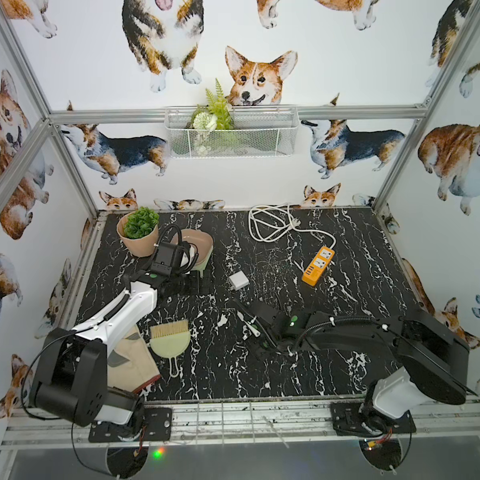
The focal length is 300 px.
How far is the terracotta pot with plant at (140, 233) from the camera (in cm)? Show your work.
Physical span ≈ 13.4 cm
Endpoints: (122, 242), (158, 224)
Span in the image = √((158 - 122)² + (242 - 224)²) = 40 px
Distance = focal length · physical span / span in the image = 300 · 13.4 / 40 = 100.5 cm
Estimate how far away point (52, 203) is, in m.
0.942
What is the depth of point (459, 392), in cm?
43.3
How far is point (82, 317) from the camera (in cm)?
95.1
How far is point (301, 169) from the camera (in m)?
1.142
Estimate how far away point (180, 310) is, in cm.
96.2
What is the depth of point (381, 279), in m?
1.025
